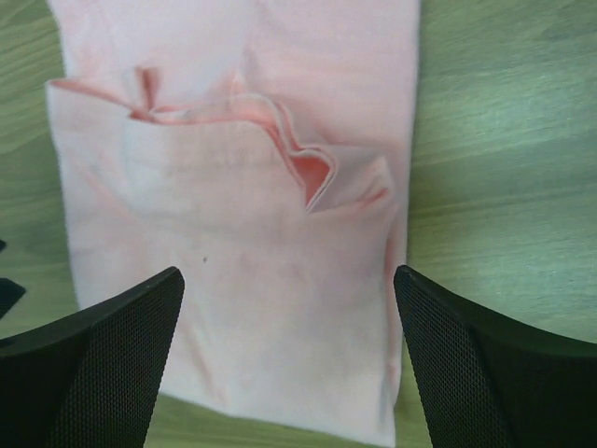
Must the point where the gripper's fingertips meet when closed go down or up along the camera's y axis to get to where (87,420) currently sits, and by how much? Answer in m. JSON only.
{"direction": "down", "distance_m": 0.025}

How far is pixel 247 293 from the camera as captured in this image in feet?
0.808

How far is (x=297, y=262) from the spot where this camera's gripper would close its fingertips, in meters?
0.081

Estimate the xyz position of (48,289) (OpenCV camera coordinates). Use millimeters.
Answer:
(-214, 54, 307)

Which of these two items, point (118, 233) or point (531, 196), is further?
point (118, 233)

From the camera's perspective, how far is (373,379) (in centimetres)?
23.1

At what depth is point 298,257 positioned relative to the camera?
0.229 meters

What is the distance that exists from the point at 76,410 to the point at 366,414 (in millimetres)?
201

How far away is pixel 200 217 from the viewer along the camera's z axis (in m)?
0.244

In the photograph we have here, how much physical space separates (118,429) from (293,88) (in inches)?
7.00

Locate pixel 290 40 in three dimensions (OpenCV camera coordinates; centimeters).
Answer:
(-0.6, -10.2, 20.1)

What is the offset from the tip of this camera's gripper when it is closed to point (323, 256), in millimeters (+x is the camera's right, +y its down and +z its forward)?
(20, -1, 75)

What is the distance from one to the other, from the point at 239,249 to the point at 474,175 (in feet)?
0.480

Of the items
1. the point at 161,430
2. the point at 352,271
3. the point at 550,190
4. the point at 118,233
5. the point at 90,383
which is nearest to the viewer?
the point at 90,383

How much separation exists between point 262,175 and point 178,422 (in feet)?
0.705

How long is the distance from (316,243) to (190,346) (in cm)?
12.5

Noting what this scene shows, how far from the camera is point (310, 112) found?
0.206m

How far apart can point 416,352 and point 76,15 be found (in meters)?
0.286

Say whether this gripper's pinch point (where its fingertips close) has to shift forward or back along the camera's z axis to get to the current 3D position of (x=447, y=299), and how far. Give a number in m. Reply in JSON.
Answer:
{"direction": "back", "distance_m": 0.045}

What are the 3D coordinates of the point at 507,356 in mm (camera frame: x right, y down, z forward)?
(38, 24, 67)

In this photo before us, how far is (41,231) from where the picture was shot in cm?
29.4

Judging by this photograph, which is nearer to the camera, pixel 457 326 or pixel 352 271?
pixel 457 326

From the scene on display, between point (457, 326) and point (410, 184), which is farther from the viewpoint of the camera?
point (410, 184)

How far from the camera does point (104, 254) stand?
27.6 cm

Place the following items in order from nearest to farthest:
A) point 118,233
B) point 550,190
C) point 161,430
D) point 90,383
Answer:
point 90,383 → point 550,190 → point 118,233 → point 161,430

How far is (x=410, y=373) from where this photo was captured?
0.733 feet

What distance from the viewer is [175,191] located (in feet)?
0.779
